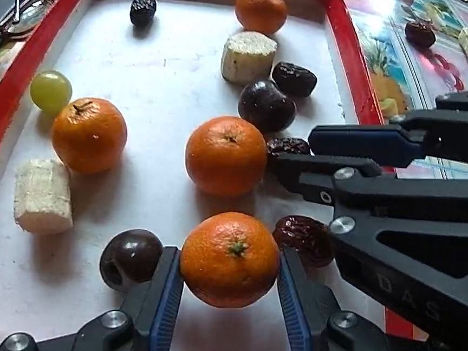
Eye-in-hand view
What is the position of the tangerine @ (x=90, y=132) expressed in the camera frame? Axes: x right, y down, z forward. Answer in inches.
(-2.3, -0.6, 5.2)
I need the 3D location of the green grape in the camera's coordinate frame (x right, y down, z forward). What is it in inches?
(-3.8, -1.7, 6.2)
